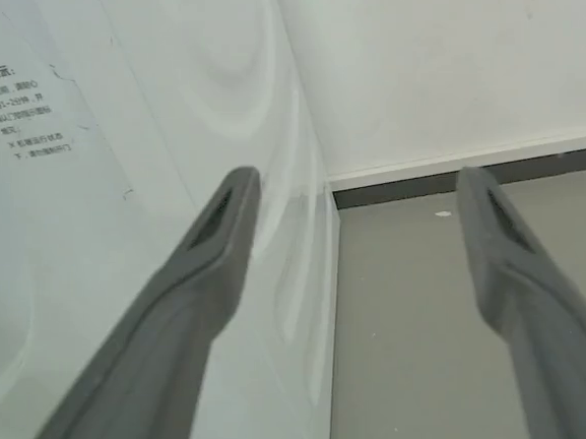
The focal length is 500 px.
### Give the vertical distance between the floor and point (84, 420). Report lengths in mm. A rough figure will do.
Approx. 497 mm.

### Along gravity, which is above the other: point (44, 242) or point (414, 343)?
Point (44, 242).

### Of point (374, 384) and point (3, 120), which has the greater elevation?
Point (3, 120).

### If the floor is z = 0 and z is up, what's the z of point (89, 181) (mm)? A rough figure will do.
Approx. 436 mm.

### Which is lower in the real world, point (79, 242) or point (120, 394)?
Point (79, 242).

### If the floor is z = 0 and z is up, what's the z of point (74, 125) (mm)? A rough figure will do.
Approx. 466 mm.

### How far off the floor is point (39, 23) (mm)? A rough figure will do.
Approx. 513 mm.

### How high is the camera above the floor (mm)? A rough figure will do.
Approx. 547 mm.

